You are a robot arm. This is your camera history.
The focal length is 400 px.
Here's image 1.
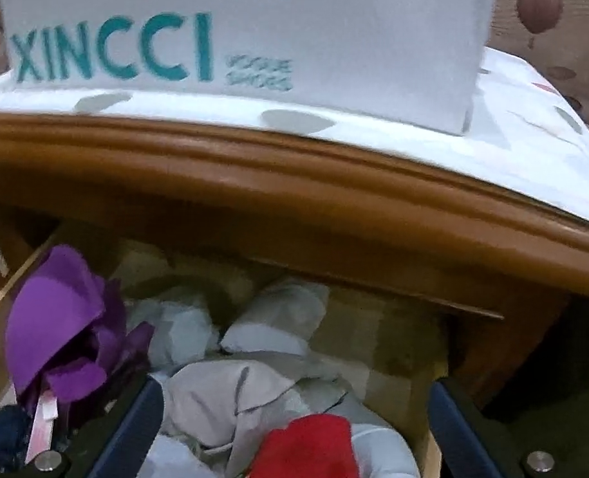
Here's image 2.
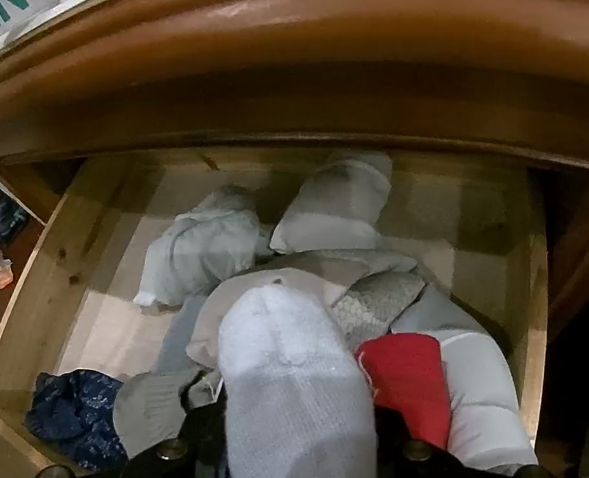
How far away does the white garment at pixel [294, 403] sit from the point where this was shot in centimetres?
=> 7.8 centimetres
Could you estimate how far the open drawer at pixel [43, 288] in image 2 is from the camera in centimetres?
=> 28.4 centimetres
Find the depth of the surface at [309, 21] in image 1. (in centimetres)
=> 15.5 centimetres
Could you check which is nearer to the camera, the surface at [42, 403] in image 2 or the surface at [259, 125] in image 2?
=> the surface at [259, 125] in image 2
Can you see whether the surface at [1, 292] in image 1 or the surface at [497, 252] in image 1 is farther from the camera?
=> the surface at [1, 292] in image 1
